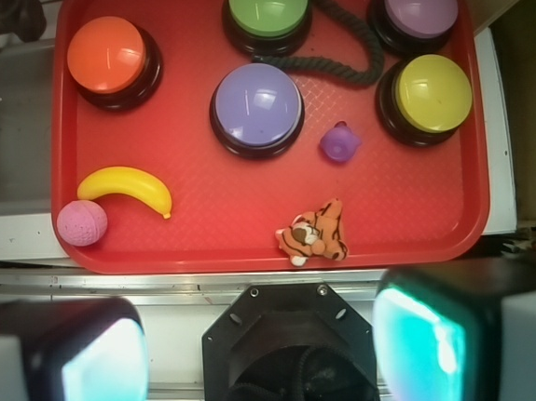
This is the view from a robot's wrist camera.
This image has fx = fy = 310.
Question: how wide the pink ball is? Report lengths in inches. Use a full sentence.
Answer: Edge to edge, the pink ball spans 1.6 in.

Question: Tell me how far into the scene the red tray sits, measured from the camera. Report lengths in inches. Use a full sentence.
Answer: The camera is separated from the red tray by 11.1 in.

